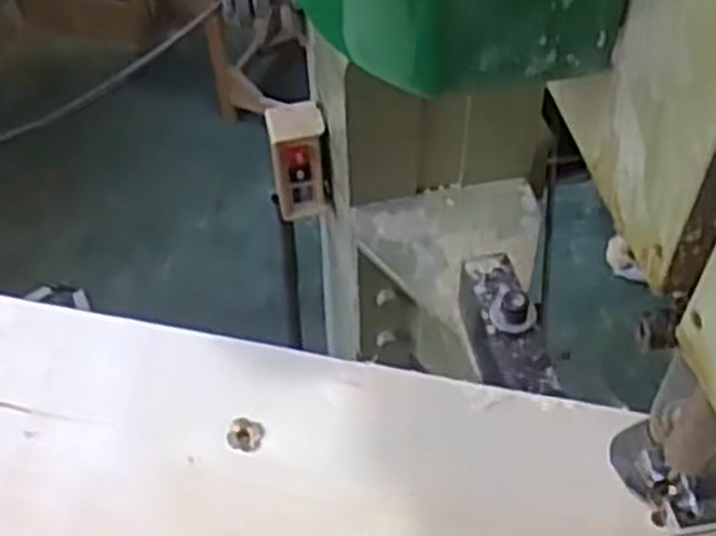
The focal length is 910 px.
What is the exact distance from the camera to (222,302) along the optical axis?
181.2 centimetres

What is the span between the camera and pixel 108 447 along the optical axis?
0.443 m

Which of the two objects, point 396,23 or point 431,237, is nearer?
point 396,23

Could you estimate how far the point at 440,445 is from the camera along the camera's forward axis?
44.0cm

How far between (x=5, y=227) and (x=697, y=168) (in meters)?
1.857

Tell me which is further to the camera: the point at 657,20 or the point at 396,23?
the point at 396,23

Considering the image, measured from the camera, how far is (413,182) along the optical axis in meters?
0.774

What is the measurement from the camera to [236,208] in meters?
1.875

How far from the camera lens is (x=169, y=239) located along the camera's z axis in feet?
6.053

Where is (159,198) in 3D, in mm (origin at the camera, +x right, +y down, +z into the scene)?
(-411, -144, 1868)

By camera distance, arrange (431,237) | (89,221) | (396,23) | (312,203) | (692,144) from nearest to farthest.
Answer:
(692,144) < (396,23) < (431,237) < (312,203) < (89,221)

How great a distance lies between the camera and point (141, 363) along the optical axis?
1.518 feet

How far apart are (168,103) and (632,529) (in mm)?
1709

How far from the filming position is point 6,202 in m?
1.903

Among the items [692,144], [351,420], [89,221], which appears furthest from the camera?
[89,221]

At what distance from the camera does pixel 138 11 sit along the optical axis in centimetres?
218.5

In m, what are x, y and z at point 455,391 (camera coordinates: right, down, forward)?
(0.049, 0.062, 0.458)

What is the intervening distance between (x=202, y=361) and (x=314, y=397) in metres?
0.061

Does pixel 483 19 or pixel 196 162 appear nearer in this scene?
pixel 483 19

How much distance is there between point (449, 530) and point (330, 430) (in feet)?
0.243

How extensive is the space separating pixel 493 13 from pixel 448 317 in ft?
1.481

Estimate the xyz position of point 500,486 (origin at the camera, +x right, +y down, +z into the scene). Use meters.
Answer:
(0.067, 0.103, 0.431)

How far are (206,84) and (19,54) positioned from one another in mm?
535
